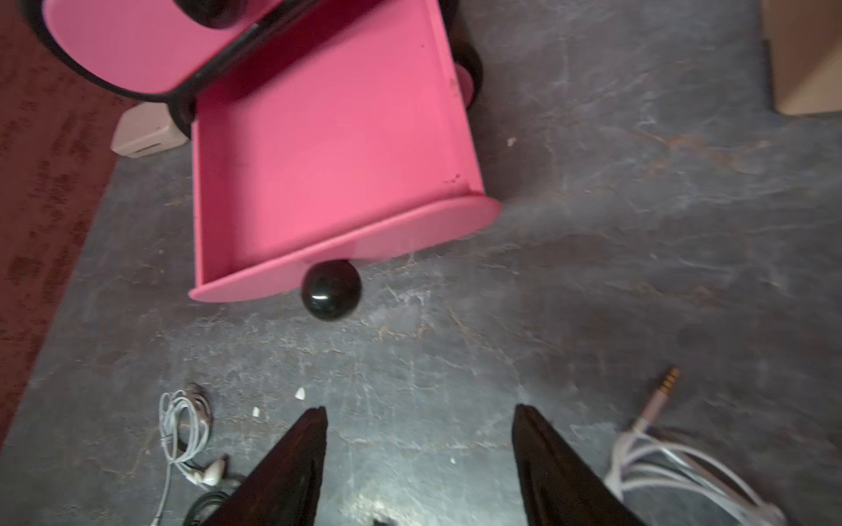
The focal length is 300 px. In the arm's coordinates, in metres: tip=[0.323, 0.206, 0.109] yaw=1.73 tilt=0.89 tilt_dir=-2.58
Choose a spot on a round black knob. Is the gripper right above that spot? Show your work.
Round black knob: pixel (331, 287)
Spot straight below the gripper: (486, 399)
Offset right in the picture ≈ -0.050 m
Offset up in the picture ≈ 0.050 m
Picture right, in the arm's axes = (cos(yaw), sin(yaw)) = (cos(1.73), sin(1.73)) = (-0.159, 0.987)
Picture up, in the arm's axes = (-sin(yaw), cos(yaw)) = (-0.987, -0.159)
Move = offset right * picture right + offset up * picture up = -0.050 * (-0.159, 0.987) + 0.050 * (-0.987, -0.159) = (-0.041, -0.057) m
New position = tip + move = (0.323, 0.206) + (-0.041, -0.057) = (0.282, 0.149) m
Length of the move = sqrt((-0.041)^2 + (-0.057)^2) = 0.070 m
Lined up (within 0.02 m)? 0.070 >= 0.02, so no
